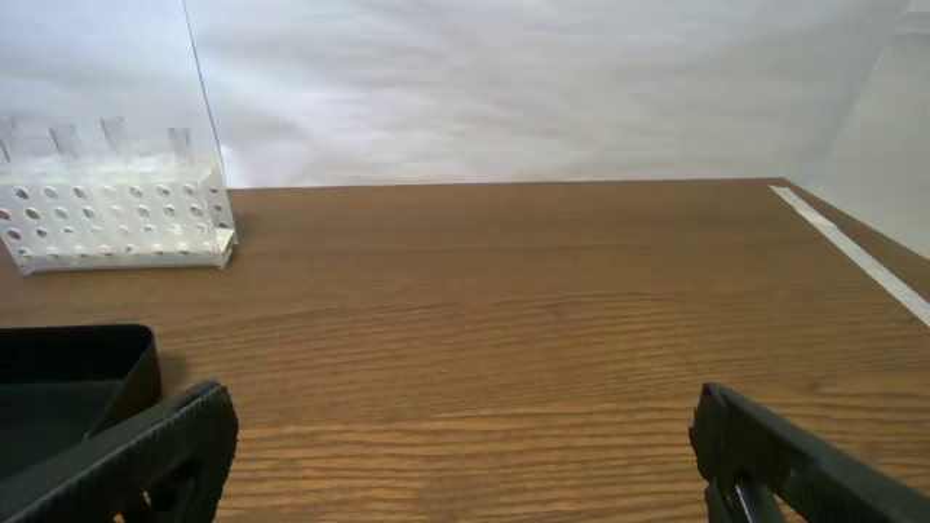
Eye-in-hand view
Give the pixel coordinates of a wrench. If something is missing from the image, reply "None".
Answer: None
